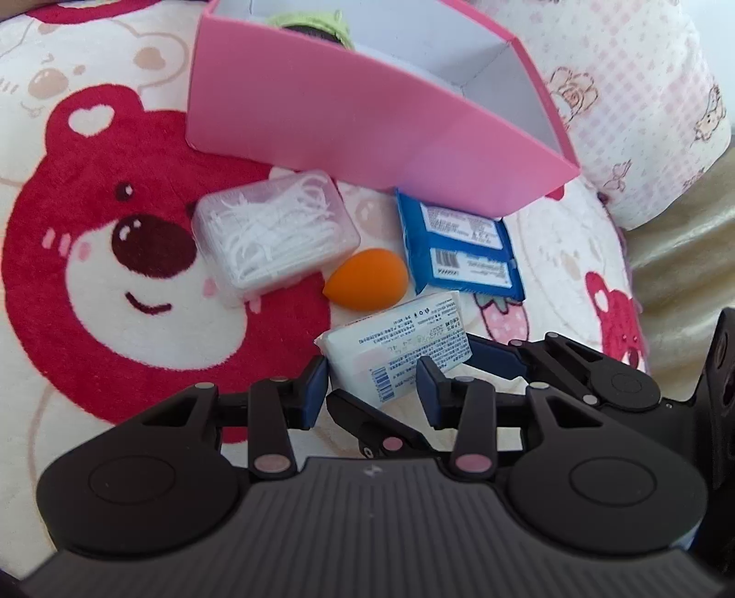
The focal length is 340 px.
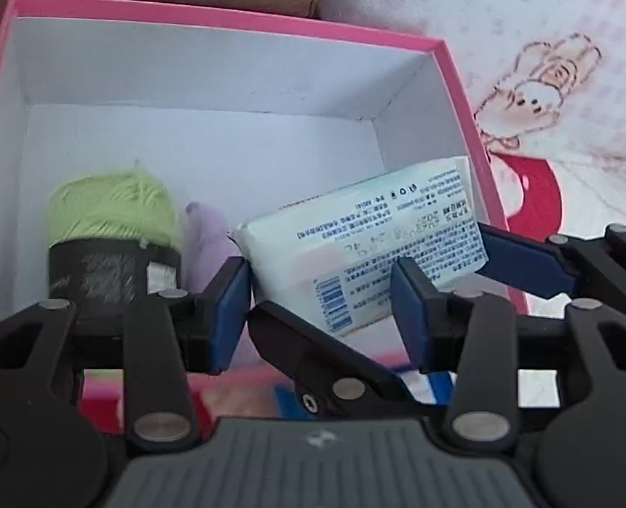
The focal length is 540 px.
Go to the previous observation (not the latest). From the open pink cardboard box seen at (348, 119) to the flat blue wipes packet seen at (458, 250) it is 5.2 inches.
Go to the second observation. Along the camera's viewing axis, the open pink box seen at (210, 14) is 11.5 inches out.
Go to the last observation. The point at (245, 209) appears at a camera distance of 14.9 inches.
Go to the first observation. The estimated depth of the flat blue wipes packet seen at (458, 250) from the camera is 10.3 inches.
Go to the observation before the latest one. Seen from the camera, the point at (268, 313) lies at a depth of 7.7 inches.
